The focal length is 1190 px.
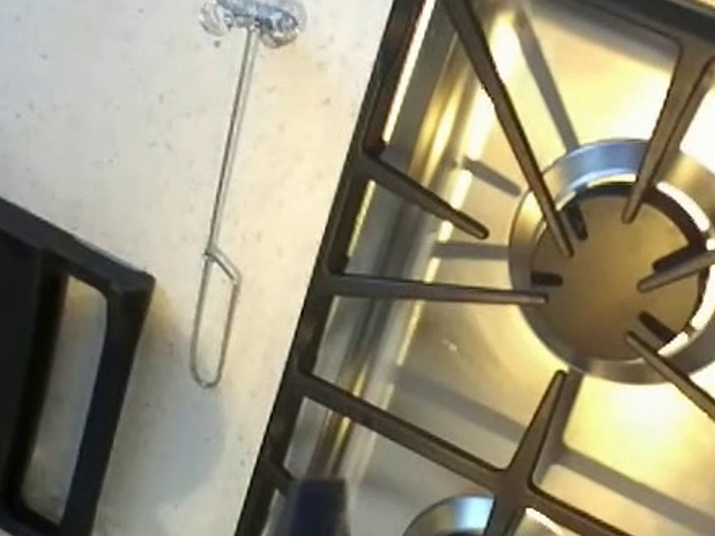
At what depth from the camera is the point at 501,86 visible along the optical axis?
569mm

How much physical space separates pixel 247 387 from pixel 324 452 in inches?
2.41

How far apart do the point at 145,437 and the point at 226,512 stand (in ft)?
0.23

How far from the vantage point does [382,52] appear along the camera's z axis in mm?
586

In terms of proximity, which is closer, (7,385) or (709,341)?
(709,341)

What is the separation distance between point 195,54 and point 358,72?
3.52 inches

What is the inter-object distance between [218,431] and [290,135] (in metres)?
0.20

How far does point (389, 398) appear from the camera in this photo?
2.339ft

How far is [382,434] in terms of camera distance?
27.43 inches

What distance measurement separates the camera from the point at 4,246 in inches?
28.81

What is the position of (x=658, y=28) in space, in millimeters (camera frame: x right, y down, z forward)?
(134, -105, 534)

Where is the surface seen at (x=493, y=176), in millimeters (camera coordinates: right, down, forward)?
(71, -47, 623)

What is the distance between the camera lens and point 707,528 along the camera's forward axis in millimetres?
647

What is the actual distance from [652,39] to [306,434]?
0.31m

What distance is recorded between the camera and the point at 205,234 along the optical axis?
0.69 metres

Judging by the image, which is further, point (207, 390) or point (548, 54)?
point (207, 390)

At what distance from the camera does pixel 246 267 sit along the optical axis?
69.1 cm

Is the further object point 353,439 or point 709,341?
point 353,439

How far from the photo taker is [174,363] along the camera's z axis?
73.3cm

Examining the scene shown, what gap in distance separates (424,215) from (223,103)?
12.2 cm

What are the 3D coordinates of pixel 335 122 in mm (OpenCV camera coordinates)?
(-10, -75, 633)
